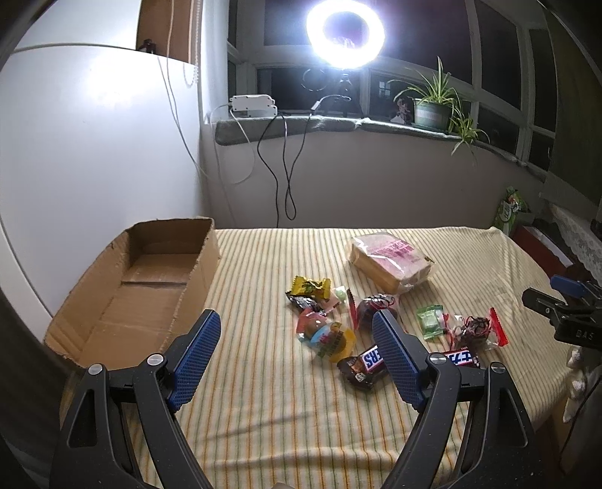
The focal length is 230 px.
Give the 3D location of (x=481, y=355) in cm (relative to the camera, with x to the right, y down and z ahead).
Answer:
(21.4, 12.2, 18.2)

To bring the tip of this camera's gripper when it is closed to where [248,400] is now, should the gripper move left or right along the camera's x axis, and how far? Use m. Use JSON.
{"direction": "left", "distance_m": 0.042}

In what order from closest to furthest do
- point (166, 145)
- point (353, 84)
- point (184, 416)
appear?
point (184, 416), point (166, 145), point (353, 84)

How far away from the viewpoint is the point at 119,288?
0.270 metres

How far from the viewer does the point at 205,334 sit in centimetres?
9.2

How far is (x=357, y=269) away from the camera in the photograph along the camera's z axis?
325mm

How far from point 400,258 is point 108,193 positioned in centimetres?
43.8

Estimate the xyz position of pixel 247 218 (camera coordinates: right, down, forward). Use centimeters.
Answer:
(-16.1, -10.3, 74.6)

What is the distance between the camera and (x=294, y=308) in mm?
268

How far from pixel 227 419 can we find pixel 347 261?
10.41 inches

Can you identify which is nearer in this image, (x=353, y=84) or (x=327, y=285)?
(x=327, y=285)

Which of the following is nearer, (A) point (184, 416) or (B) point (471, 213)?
(A) point (184, 416)

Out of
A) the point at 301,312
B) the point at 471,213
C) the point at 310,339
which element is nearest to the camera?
the point at 310,339

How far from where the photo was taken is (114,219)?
28.2 cm

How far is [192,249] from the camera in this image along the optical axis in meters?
0.345

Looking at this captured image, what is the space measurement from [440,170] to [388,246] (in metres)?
0.556

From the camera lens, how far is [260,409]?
0.163 m

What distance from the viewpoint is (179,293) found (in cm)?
27.2

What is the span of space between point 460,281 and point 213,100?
834 millimetres

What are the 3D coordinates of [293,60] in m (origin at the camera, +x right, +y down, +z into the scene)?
(-0.014, -1.087, 1.004)

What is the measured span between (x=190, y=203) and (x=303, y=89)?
42.47 inches

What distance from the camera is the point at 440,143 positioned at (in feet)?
1.947

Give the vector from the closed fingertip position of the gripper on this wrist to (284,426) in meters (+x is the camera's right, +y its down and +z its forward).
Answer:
(-0.009, 0.111, 0.019)

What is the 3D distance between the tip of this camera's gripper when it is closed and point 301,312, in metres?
0.134

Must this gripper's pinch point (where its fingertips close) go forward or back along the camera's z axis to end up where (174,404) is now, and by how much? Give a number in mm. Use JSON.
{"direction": "back", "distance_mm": 75}

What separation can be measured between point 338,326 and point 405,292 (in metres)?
0.109

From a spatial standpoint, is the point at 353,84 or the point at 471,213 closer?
the point at 471,213
